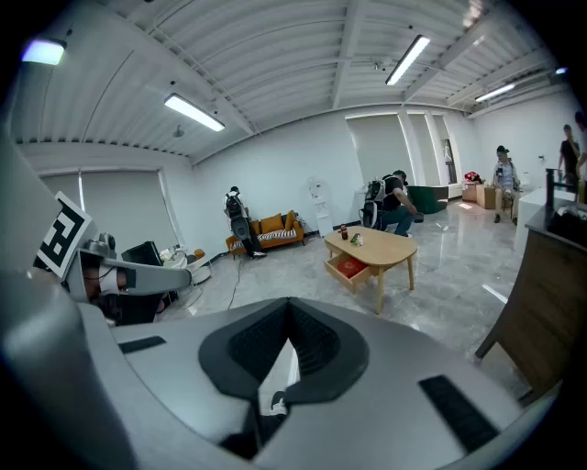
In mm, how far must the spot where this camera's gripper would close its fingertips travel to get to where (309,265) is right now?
1929

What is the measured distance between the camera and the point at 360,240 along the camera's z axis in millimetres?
1112

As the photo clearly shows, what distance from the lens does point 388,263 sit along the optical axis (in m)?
0.760

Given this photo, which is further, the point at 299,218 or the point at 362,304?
the point at 299,218

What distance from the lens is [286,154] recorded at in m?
2.964

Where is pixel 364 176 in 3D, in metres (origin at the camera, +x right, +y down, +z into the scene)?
(1.723, -1.301, 2.913)

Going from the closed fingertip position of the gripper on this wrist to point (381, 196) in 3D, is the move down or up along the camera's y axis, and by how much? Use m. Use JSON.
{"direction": "up", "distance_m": 0.566}

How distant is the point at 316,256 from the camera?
2.182 metres

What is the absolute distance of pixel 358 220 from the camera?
312.5 cm

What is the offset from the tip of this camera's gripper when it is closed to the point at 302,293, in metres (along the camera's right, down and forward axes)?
(0.126, 0.607, 1.316)

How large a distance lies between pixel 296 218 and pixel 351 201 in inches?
53.34

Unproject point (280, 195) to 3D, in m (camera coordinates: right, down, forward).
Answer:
(-0.259, -0.855, 3.216)

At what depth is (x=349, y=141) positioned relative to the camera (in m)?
2.721

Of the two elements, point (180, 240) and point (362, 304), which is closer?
point (362, 304)

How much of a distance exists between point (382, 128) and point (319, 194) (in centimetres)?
242.2

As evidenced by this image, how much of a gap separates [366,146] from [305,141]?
4.756ft

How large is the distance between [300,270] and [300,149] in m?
2.629

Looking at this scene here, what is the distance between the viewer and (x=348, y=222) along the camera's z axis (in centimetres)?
316.8

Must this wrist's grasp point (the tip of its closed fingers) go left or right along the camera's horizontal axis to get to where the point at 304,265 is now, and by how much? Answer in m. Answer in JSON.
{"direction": "right", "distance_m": 0.210}

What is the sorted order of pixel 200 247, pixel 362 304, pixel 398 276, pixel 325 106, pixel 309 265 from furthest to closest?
pixel 200 247
pixel 325 106
pixel 309 265
pixel 398 276
pixel 362 304

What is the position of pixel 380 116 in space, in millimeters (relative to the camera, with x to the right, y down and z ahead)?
(2230, -2908, 2512)

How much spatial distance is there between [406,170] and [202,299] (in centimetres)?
508.8

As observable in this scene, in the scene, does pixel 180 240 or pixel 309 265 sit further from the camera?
pixel 180 240

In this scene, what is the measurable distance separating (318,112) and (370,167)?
5.658ft

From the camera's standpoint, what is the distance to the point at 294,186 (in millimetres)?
3129

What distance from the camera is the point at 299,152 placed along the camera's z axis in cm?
292.1

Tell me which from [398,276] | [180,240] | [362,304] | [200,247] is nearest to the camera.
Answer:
[362,304]
